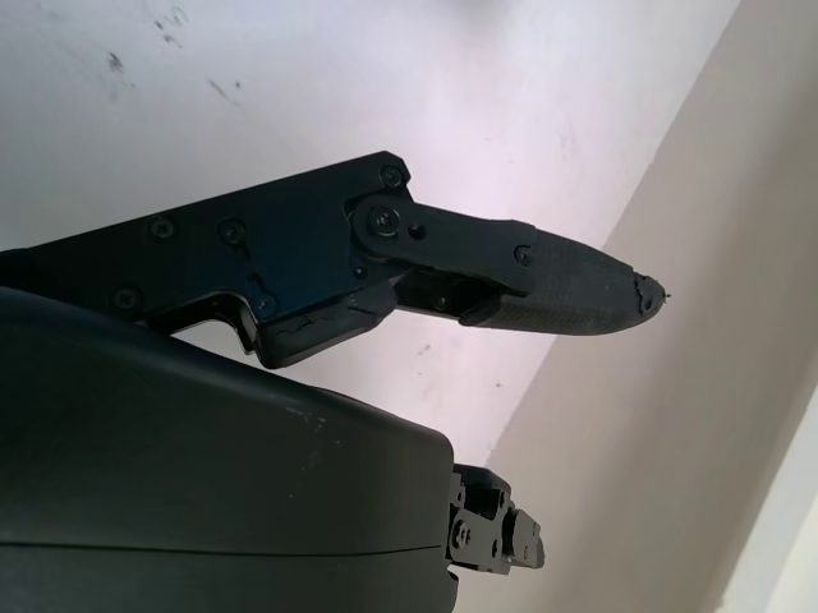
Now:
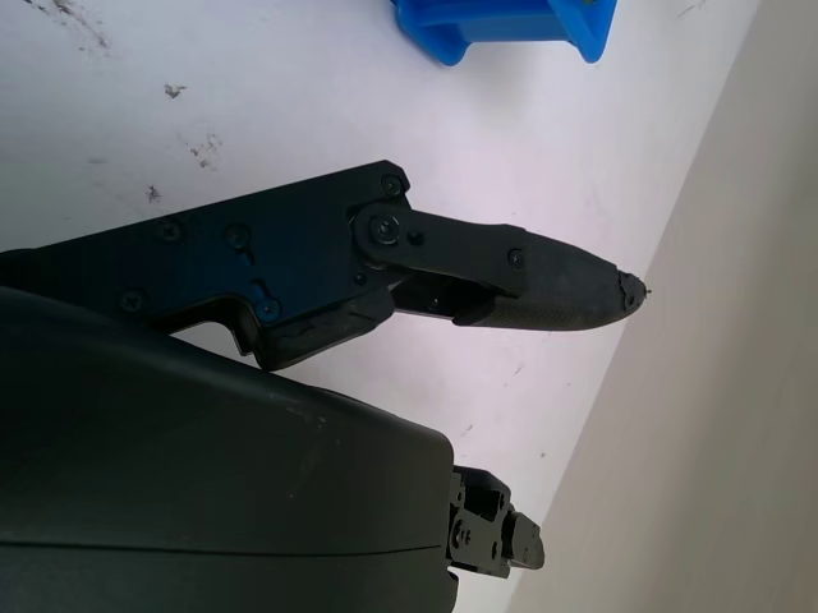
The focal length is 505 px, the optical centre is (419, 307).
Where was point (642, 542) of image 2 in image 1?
[580, 471]
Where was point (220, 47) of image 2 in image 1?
out of view
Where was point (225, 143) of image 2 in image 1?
[191, 21]
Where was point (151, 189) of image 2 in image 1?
[113, 57]
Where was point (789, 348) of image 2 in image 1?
[738, 304]
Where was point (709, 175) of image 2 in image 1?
[688, 130]
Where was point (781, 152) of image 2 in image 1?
[760, 114]
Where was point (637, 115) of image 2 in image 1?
[621, 57]
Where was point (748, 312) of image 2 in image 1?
[706, 267]
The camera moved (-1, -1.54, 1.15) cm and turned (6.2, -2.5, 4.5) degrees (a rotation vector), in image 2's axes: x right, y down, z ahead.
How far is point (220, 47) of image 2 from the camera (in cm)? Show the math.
Same point in image 1: out of view, so can't triangulate
Depth ≈ 14.7 cm
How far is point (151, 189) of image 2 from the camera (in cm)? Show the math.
Same point in image 1: (113, 57)
Lens distortion: small
With the camera's turn undone = (113, 57) rotated by (-6.2, 2.5, -4.5) degrees = (139, 149)
Shift in y = 149 - 189 = -40 px
Pixels from centre = 149 - 307 = -158 px
Depth = (focal length · move down - pixels from centre · move ahead) / shift = (505 · (-1.54) - (-158) · 1.15) / (-40) = (-777.7 - (-181.7)) / (-40) = -596 / (-40) = 14.9 cm
